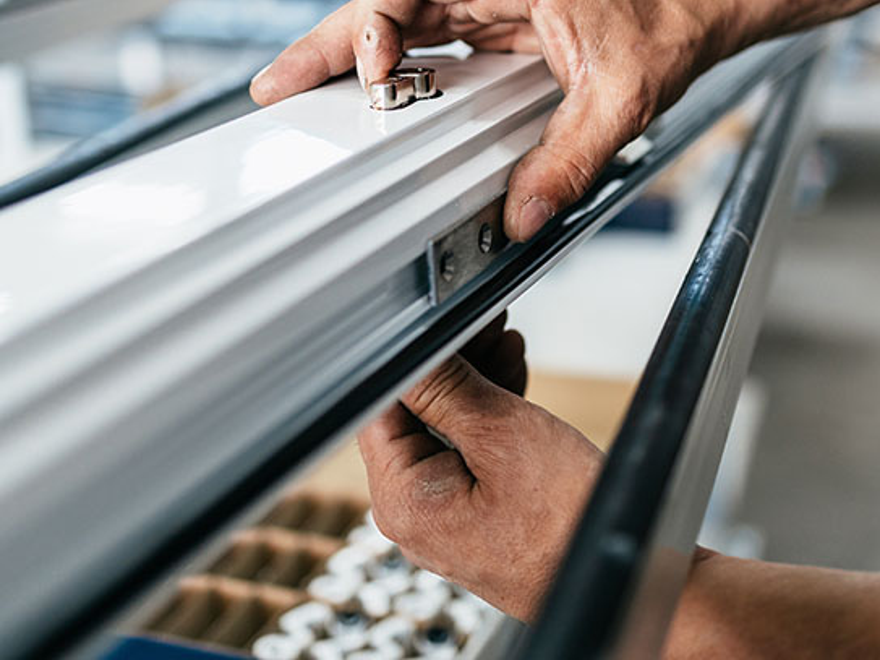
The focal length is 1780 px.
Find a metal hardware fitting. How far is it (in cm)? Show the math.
Pixel: (465, 250)
Endpoints: (430, 297), (504, 195)
Size in the image = √((504 − 430)² + (297 − 195)²) = 126 px
True size ≈ 4.2 cm
Depth = focal length × true size / size in the image = 1780 × 4.2 / 126 = 59.3 cm
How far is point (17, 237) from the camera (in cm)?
50.3
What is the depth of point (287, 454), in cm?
49.5
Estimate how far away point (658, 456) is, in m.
0.482
